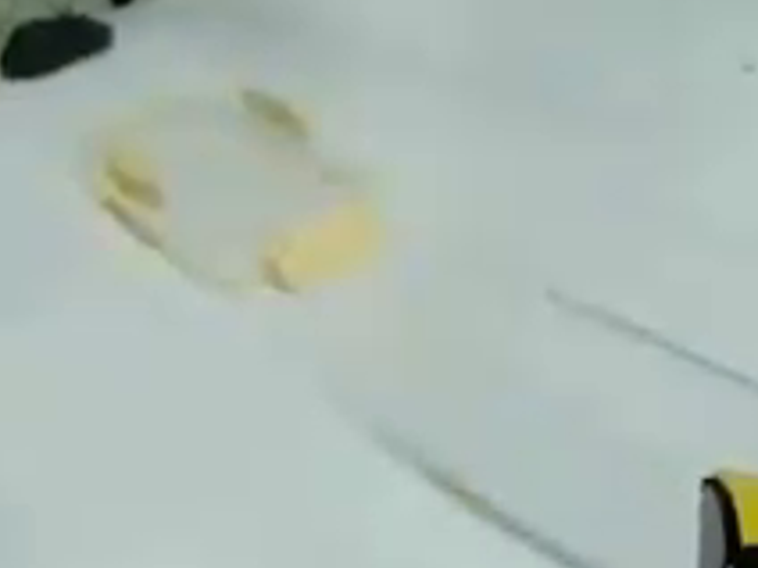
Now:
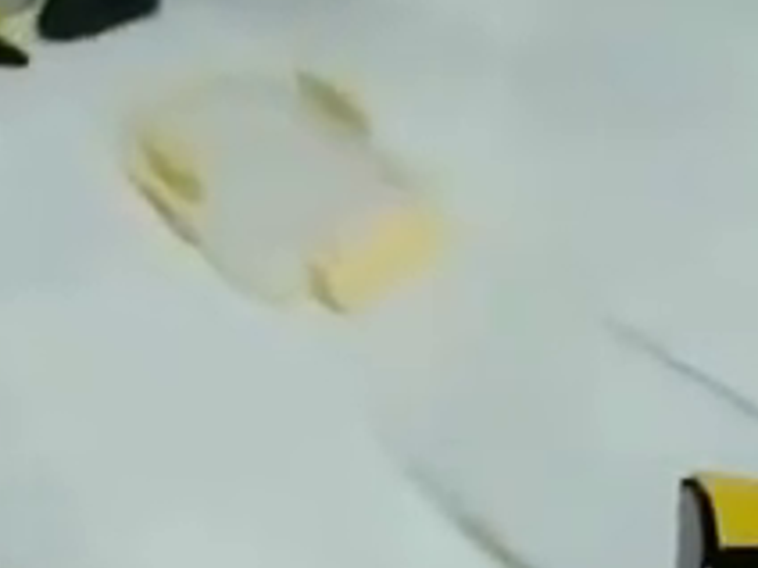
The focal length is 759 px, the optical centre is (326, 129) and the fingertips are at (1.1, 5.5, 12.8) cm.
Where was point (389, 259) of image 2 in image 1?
[340, 249]
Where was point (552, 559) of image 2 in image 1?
[517, 499]
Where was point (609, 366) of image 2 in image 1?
[555, 331]
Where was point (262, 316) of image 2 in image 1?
[223, 308]
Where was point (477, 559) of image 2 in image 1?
[446, 505]
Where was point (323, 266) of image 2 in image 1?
[276, 257]
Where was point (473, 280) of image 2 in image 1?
[418, 261]
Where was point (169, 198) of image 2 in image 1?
[131, 207]
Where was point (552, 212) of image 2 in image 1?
[490, 198]
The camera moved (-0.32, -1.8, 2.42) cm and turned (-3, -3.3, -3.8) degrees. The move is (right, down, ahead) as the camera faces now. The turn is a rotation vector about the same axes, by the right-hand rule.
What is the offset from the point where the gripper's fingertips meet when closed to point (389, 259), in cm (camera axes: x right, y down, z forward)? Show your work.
Same point in image 1: (340, 249)
Lens distortion: small
Without the rotation = (340, 249) rotated by (3, 3.3, 3.8) degrees = (377, 211)
Shift in y = 211 - 259 = -48 px
Pixels from centre = 211 - 129 = 82 px
Depth = (focal length * move down - pixels from centre * move ahead) / shift = (759 * (-1.8) - 82 * 2.42) / (-48) = (-1366.2 - 198.44) / (-48) = -1564.64 / (-48) = 32.6 cm
Right of the camera = (x - centre x) * depth / focal length = (389 - 326) * 32.6 / 759 = 2.7 cm
Down from the camera = (y - centre y) * depth / focal length = (259 - 129) * 32.6 / 759 = 5.6 cm
Offset = (right, down, depth) - fingertips = (2.7, 5.6, 32.6) - (1.1, 5.5, 12.8) = (1.6, 0.1, 19.8) cm
Would closing now pinch that exact spot? no
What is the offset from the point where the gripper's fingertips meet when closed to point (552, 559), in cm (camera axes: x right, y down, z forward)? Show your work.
Same point in image 1: (517, 499)
Lens distortion: too large to triangulate
Depth by eye ~ 19.7 cm
Right of the camera ~ 6.9 cm
Down from the camera ~ 13.1 cm
Offset = (right, down, depth) - fingertips = (6.9, 13.1, 19.7) - (1.1, 5.5, 12.8) = (5.8, 7.6, 6.9) cm
Would closing now pinch that exact spot? no
